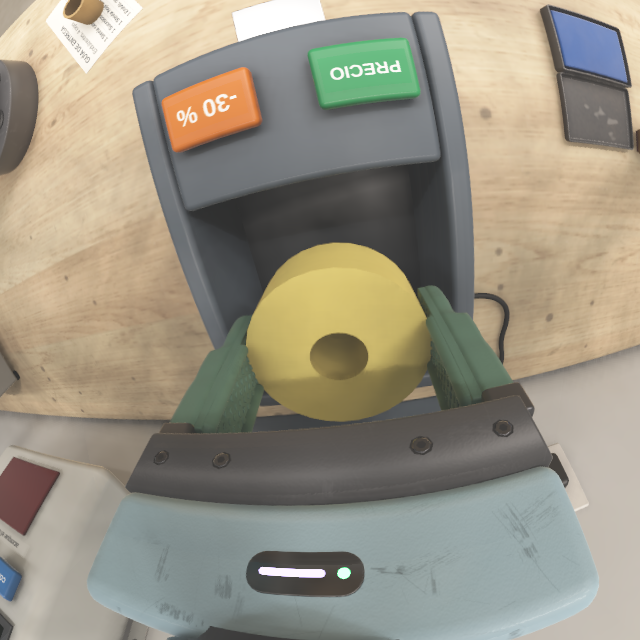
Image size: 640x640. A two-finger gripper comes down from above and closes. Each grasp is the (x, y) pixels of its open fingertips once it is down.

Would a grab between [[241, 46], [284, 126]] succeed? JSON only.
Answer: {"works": false, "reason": "slips"}

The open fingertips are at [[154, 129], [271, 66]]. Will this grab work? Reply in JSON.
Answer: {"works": true}

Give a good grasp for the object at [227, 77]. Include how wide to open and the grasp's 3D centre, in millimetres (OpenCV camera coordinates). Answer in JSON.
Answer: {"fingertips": [[202, 65], [225, 160]], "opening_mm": 55, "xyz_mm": [-53, -104, 125]}

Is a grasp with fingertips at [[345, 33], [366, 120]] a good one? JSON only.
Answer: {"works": true}

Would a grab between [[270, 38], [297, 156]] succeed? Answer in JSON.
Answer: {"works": false, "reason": "misses"}

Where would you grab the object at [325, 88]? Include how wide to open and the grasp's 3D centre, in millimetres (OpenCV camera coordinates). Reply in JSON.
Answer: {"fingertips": [[351, 26], [374, 126]], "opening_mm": 55, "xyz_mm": [20, -115, 114]}

